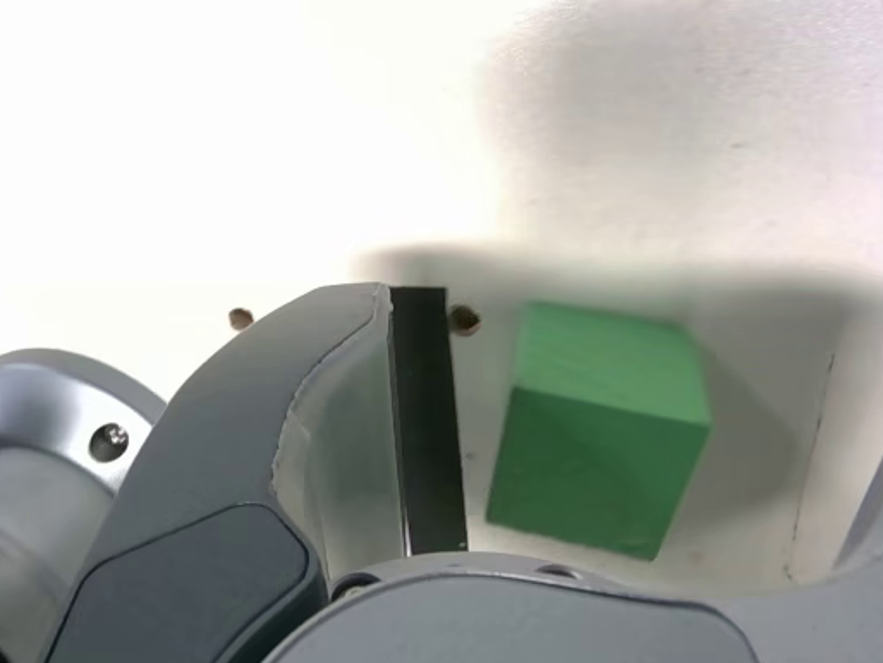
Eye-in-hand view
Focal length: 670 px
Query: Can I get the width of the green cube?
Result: 3.9 cm.
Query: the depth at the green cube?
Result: 13.6 cm.
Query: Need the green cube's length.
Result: 5.5 cm.
